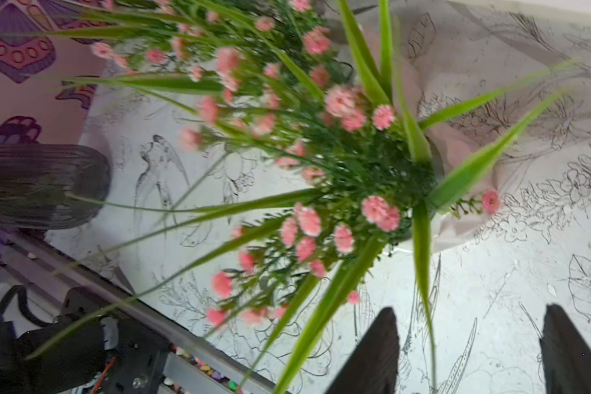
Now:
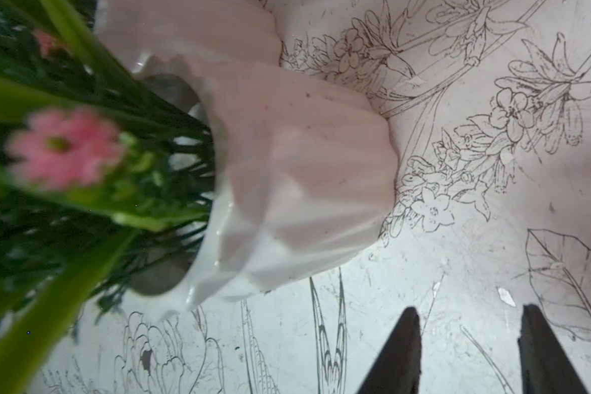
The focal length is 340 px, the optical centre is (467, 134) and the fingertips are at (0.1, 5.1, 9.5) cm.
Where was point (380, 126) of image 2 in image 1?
[489, 169]
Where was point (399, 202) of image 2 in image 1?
[491, 218]
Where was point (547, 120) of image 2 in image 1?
out of view
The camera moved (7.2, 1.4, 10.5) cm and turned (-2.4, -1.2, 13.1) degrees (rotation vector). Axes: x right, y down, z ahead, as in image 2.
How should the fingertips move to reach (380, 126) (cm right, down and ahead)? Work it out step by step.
Same point in image 1: (489, 169)
Lens distortion: small
With the camera's turn undone = (489, 169) rotated by (2.4, 1.2, -13.1) degrees = (502, 148)
Parallax in x = 502 − 380 = 122 px
Pixels from centre = 502 − 467 = 35 px
Depth = (focal length × move right − pixels from centre × move ahead) / parallax = (340 × 7.2 − 35 × 10.5) / 122 = (2448 − 367.5) / 122 = 2080.5 / 122 = 17.1 cm
Right of the camera = (x − centre x) × depth / focal length = (380 − 467) × 17.1 / 340 = -4.4 cm
Down from the camera = (y − centre y) × depth / focal length = (126 − 134) × 17.1 / 340 = -0.4 cm
Offset = (right, down, depth) − fingertips = (-4.4, -0.4, 17.1) − (0.1, 5.1, 9.5) = (-4.5, -5.5, 7.6) cm
Between the fingers? no
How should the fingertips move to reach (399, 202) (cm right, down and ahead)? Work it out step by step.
Same point in image 1: (491, 218)
Lens distortion: small
With the camera's turn undone = (491, 218) rotated by (2.4, 1.2, -13.1) degrees = (515, 195)
Parallax in x = 515 − 399 = 116 px
Pixels from centre = 515 − 467 = 48 px
Depth = (focal length × move right − pixels from centre × move ahead) / parallax = (340 × 7.2 − 48 × 10.5) / 116 = (2448 − 504) / 116 = 1944 / 116 = 16.8 cm
Right of the camera ≈ -3.4 cm
Down from the camera ≈ 3.1 cm
Offset = (right, down, depth) − fingertips = (-3.4, 3.1, 16.8) − (0.1, 5.1, 9.5) = (-3.5, -2.0, 7.3) cm
Between the fingers? no
